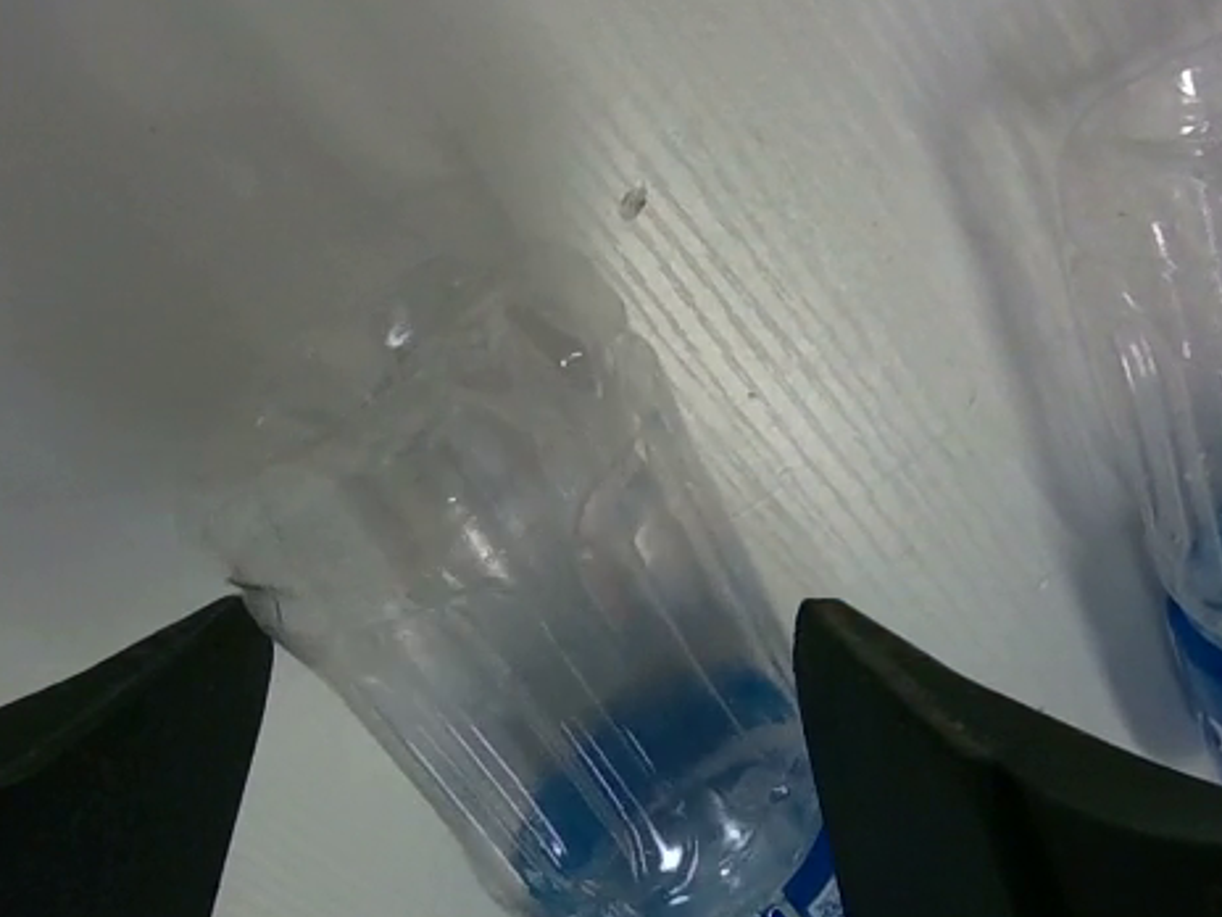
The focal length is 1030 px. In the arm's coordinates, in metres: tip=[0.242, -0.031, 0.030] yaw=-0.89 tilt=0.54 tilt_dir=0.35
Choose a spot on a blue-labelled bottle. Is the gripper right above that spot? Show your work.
Blue-labelled bottle: pixel (464, 512)
Going straight down, the gripper lands at: (496, 527)
Error right in the picture ≈ -0.006 m
Error up in the picture ≈ 0.004 m
Picture right, in the arm's axes = (cos(yaw), sin(yaw)) = (cos(-0.89), sin(-0.89)) = (0.629, -0.777)
Picture up, in the arm's axes = (-sin(yaw), cos(yaw)) = (0.777, 0.629)
Move = error right × picture right + error up × picture up = -0.006 × (0.629, -0.777) + 0.004 × (0.777, 0.629) = (-0.001, 0.007) m
New position = tip + move = (0.242, -0.031) + (-0.001, 0.007) = (0.241, -0.024) m
Length of the move = √((-0.001)² + 0.007²) = 0.007 m
Lined up (within 0.02 m)? 0.007 < 0.02, so yes
